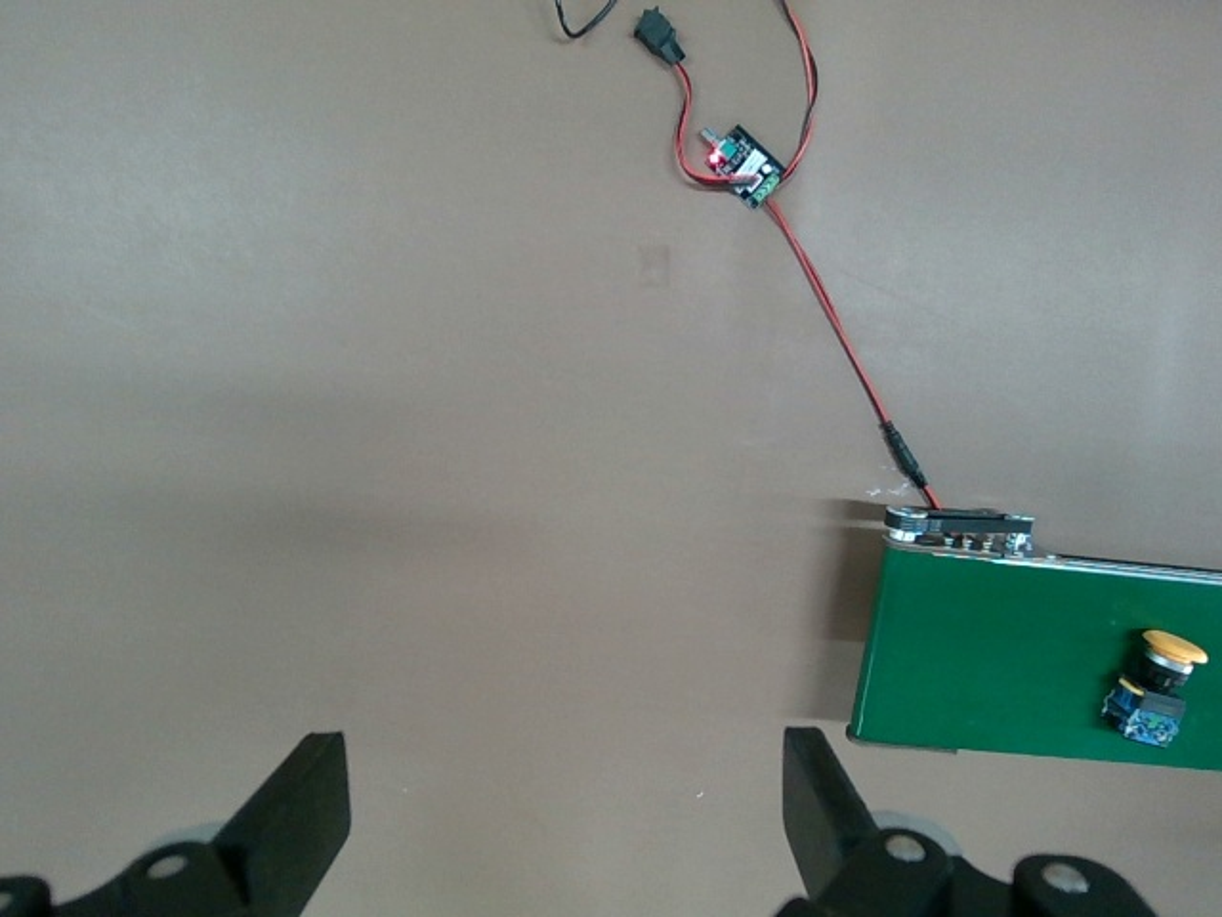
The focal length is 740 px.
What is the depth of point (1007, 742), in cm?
54.9
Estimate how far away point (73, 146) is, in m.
0.516
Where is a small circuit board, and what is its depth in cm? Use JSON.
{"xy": [736, 153], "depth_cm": 52.3}
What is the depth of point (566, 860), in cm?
63.8
